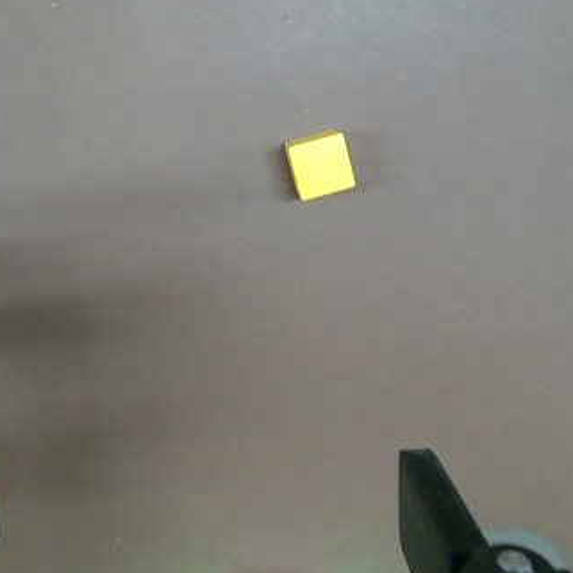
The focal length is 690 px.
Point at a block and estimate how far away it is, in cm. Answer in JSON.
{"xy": [318, 156], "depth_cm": 60.9}
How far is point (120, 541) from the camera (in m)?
0.724
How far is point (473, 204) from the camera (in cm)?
65.8
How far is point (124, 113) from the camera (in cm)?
64.0
